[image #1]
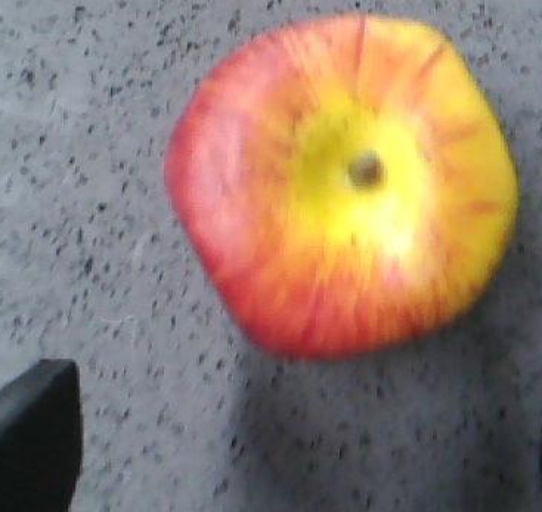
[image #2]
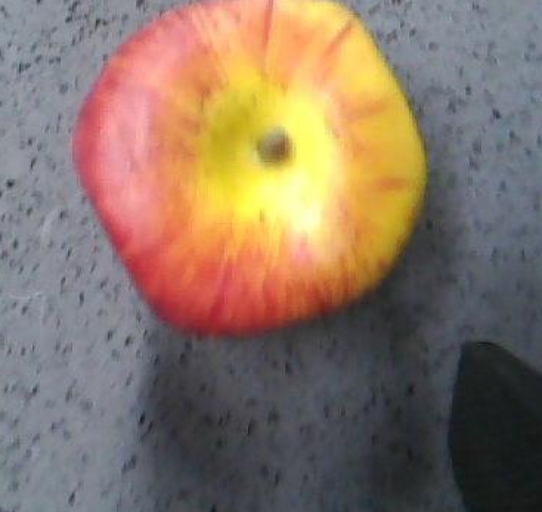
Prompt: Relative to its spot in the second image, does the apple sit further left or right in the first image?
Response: right

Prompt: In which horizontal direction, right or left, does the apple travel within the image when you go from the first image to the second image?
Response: left

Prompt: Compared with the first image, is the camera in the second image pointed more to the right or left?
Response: right

